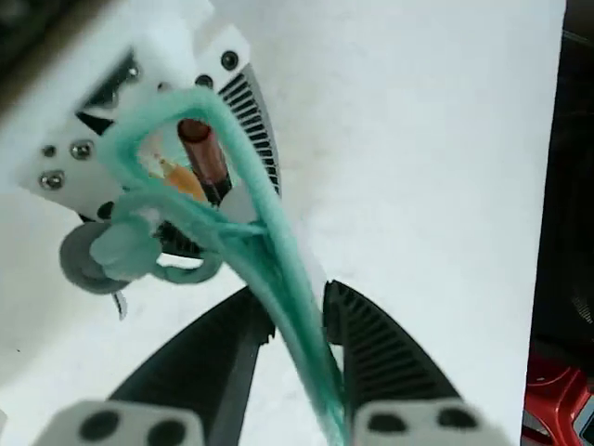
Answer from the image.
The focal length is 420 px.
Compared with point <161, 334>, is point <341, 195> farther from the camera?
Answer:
yes
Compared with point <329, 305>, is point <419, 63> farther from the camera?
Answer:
yes
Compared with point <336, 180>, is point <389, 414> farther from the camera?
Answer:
no
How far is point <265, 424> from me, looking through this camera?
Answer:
336 mm
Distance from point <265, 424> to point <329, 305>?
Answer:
264 mm
